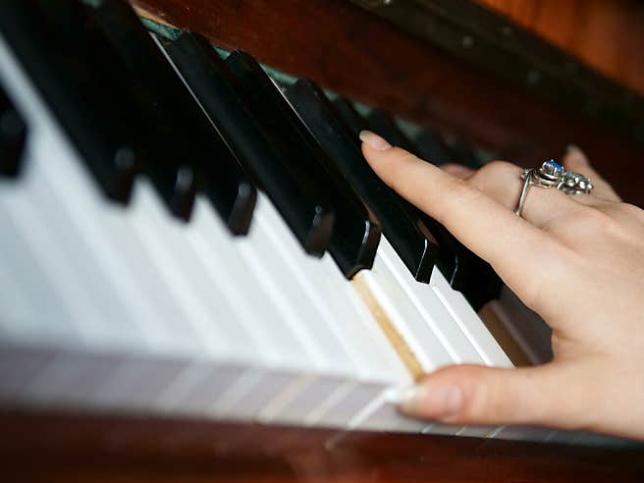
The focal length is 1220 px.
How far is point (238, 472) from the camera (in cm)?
27.5
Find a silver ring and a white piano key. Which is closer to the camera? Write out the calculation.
Silver ring: at (551, 181), depth ≈ 38.0 cm
White piano key: at (332, 303), depth ≈ 30.9 cm
Depths: 30.9 < 38.0
Closer: white piano key
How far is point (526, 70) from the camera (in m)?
0.448
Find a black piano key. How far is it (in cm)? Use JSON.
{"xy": [121, 97], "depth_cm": 29.4}
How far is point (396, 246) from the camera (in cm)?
34.9
